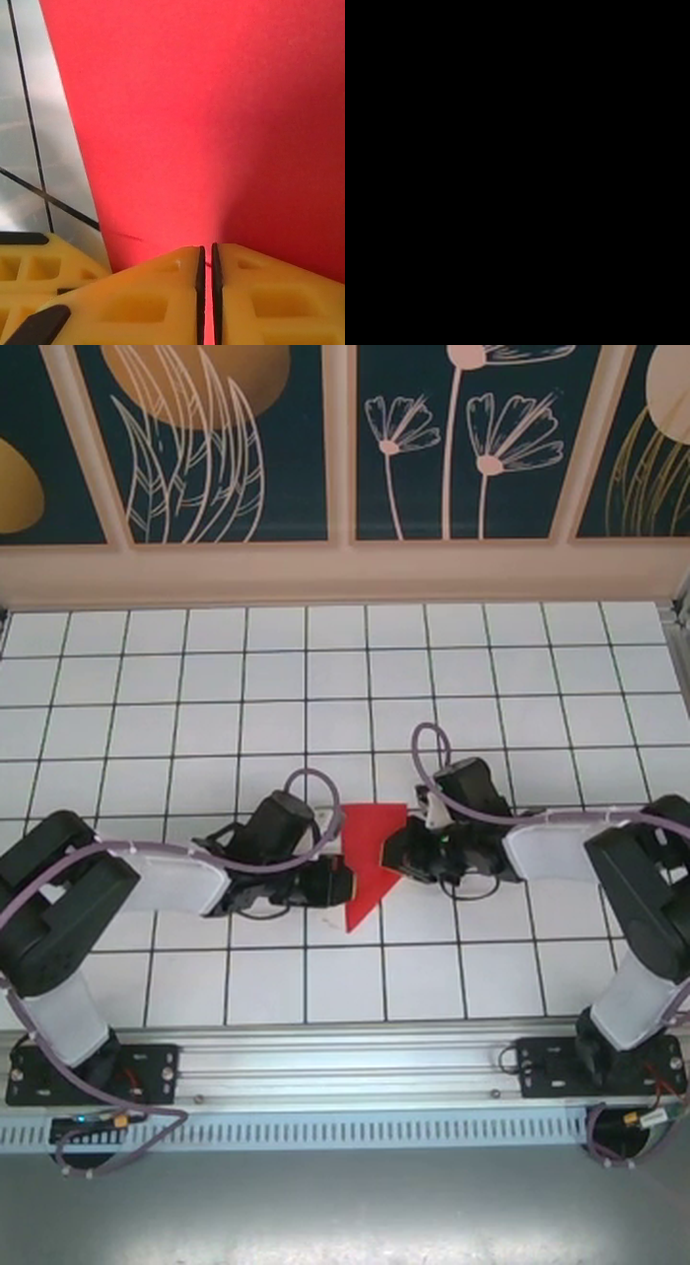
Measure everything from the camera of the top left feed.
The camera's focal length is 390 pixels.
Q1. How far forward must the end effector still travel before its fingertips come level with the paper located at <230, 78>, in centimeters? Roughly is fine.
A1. Estimated 1cm.

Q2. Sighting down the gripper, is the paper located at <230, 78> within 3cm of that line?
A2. No.

